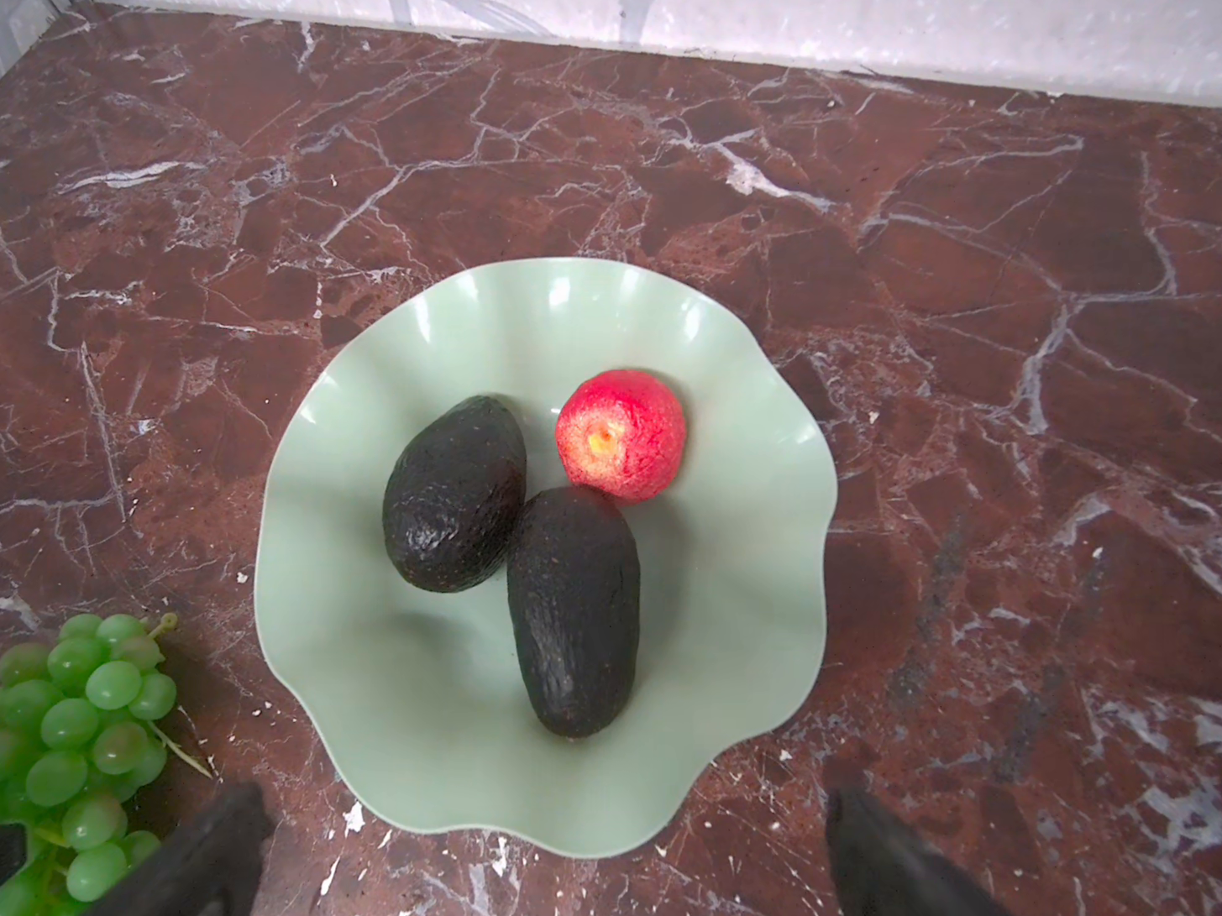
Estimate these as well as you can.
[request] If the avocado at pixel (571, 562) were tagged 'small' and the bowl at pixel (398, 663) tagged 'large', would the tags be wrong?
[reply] No
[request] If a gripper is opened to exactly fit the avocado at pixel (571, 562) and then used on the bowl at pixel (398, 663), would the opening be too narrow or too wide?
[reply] Too narrow
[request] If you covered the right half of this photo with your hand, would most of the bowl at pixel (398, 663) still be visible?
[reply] Yes
